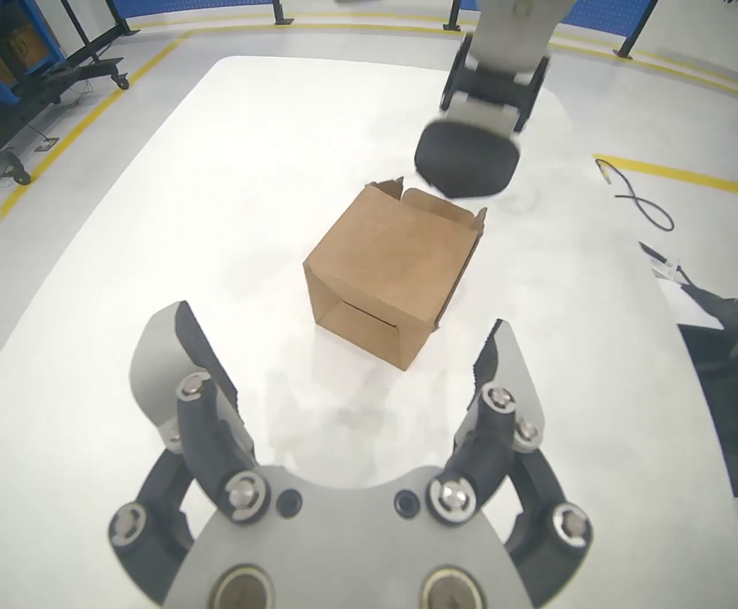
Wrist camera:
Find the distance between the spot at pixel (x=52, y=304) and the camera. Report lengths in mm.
228mm.

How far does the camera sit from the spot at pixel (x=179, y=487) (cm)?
7.6cm.

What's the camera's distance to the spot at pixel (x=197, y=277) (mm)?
244mm.

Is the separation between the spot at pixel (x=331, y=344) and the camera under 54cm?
Yep.

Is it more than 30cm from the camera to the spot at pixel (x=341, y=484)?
Nope.

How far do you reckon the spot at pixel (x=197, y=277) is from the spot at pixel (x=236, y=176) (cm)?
14.1cm.

